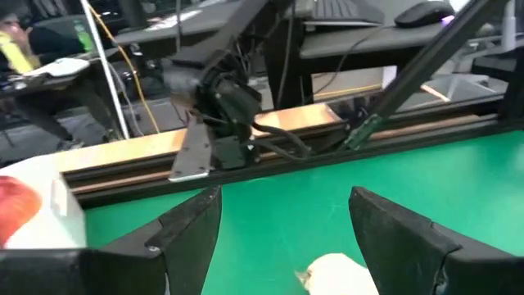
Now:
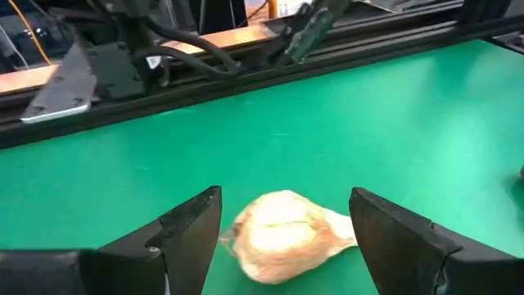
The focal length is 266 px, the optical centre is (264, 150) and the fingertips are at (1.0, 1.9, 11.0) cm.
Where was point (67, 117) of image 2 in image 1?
[195, 180]
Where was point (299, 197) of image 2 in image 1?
[350, 260]
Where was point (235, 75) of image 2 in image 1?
[307, 160]
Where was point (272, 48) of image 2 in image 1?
[334, 139]
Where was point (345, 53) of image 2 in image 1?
[396, 141]
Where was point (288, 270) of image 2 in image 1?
out of view
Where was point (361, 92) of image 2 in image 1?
[412, 171]
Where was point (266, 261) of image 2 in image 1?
out of view
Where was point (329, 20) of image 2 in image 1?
[379, 121]
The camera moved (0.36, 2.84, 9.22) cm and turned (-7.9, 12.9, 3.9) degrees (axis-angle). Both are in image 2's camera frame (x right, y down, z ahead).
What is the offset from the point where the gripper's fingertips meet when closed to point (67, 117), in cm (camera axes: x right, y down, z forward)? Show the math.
Same point in image 1: (195, 180)
Lens distortion: small
Corrected for the turn = (195, 180) rotated by (7.9, -12.9, -3.9) degrees = (128, 151)
Shift in x = 128 − 67 = 61 px
Pixels from centre = 128 − 264 = -136 px
Depth = (focal length × move right − pixels from centre × move ahead) ÷ shift = (266 × 0.36 − (-136) × 9.22) ÷ 61 = (95.76 − (-1253.92)) ÷ 61 = 1349.68 ÷ 61 = 22.1 cm
Right of the camera ≈ -16.6 cm
Down from the camera ≈ -2.7 cm
Offset = (right, down, depth) − fingertips = (-16.6, -2.7, 22.1) − (1.0, 1.9, 11.0) = (-17.6, -4.6, 11.1) cm
Between the fingers? no
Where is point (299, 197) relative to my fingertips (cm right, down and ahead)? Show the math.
Same point in image 1: (350, 260)
Lens distortion: small
Corrected for the turn = (350, 260) rotated by (7.9, -12.9, -3.9) degrees = (290, 212)
Shift in y = 212 − 197 = 15 px
Pixels from centre = 212 − 150 = 62 px
Depth = (focal length × move down − pixels from centre × move ahead) ÷ shift = (266 × 2.84 − 62 × 9.22) ÷ 15 = (755.44 − 571.64) ÷ 15 = 183.8 ÷ 15 = 12.3 cm
Right of the camera = (x − centre x) × depth ÷ focal length = (299 − 264) × 12.3 ÷ 266 = 1.6 cm
Down from the camera = (y − centre y) × depth ÷ focal length = (197 − 150) × 12.3 ÷ 266 = 2.2 cm
Offset = (right, down, depth) − fingertips = (1.6, 2.2, 12.3) − (1.0, 1.9, 11.0) = (0.6, 0.3, 1.3) cm
Between the fingers? maybe
